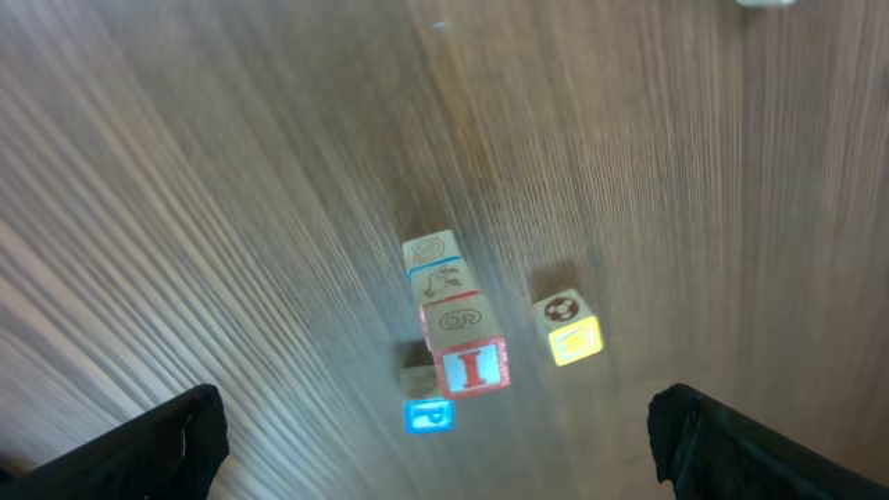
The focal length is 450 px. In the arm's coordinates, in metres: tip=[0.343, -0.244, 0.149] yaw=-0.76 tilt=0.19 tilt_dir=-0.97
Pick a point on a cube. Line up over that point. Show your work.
Cube: pixel (563, 314)
Where the gripper would land: (388, 171)
Gap right in the image ~ 0.100 m
Gap up in the image ~ -0.089 m
Image right, in the arm's axes = (cos(yaw), sin(yaw)) = (cos(-0.76), sin(-0.76)) = (0.725, -0.689)
Image up, in the arm's axes = (-sin(yaw), cos(yaw)) = (0.689, 0.725)
Move = gap right * image right + gap up * image up = 0.100 * (0.725, -0.689) + (-0.089) * (0.689, 0.725) = (0.011, -0.133) m
Goal = tip + move = (0.343, -0.244) + (0.011, -0.133) = (0.354, -0.377) m
Distance to move = sqrt(0.011**2 + (-0.133)**2) = 0.133 m
Already lined up (within 0.02 m)? 0.133 >= 0.02, so no
